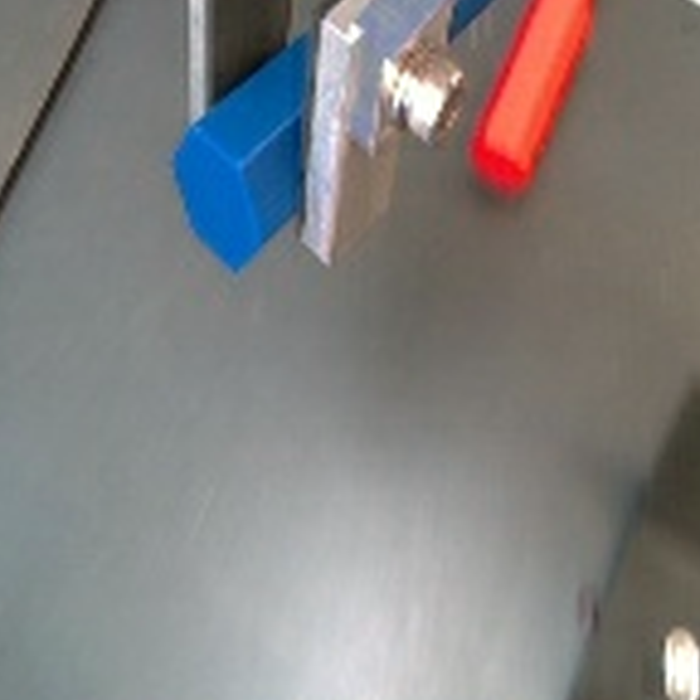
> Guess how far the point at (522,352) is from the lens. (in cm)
I'd say 28 cm.
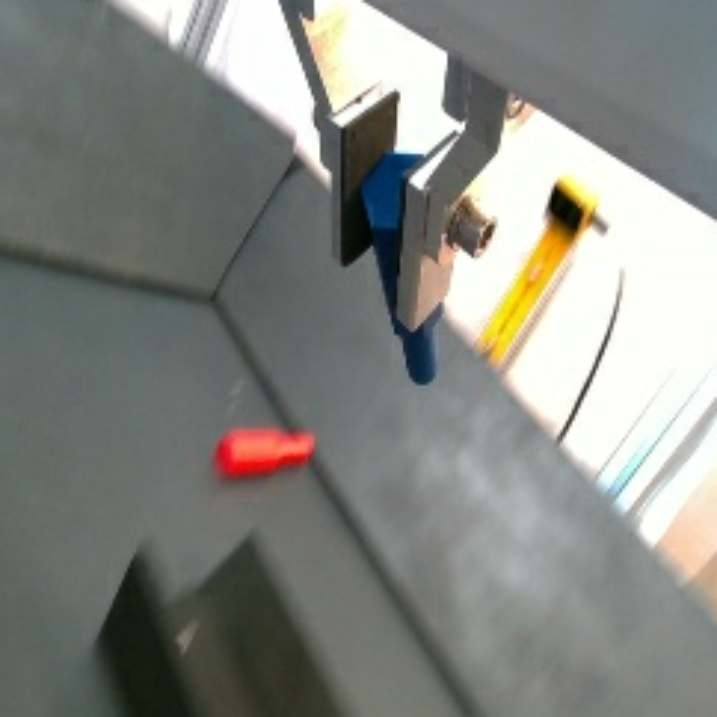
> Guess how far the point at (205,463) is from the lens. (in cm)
I'd say 37 cm.
